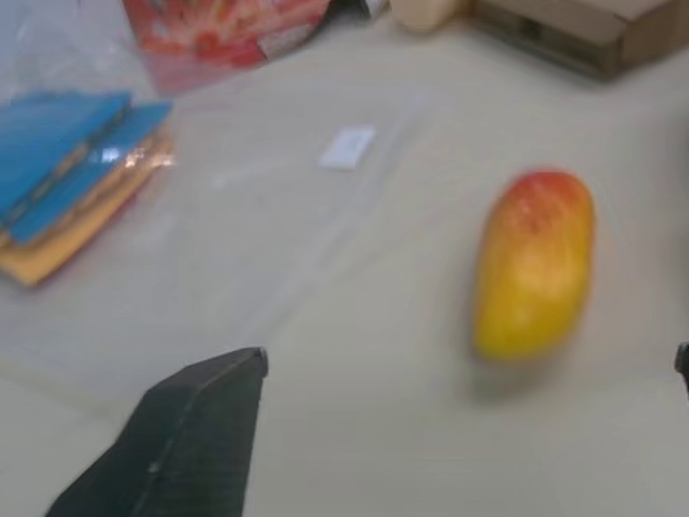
Can you tell whether the mango at column 539, row 234 is broader than 90 mm?
No
Depth reading at the mango at column 539, row 234 (millimeters)?
273 mm
